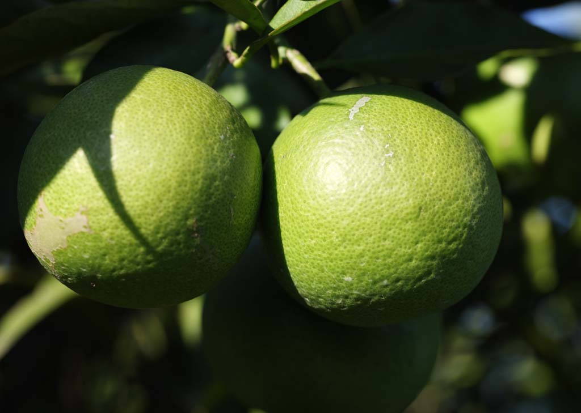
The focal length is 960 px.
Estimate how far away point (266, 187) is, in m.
0.30
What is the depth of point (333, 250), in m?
0.28
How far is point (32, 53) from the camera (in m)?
0.33
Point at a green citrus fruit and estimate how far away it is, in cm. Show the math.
Location: (140, 188)
Opposite edges: (42, 264), (238, 113)
Size in pixels = √((238 - 42)² + (264 - 113)²) = 247 px
Physical size ≈ 7.0 cm
Distance = focal length × physical size / size in pixels = 960 × 7.0 / 247 = 27.2 cm
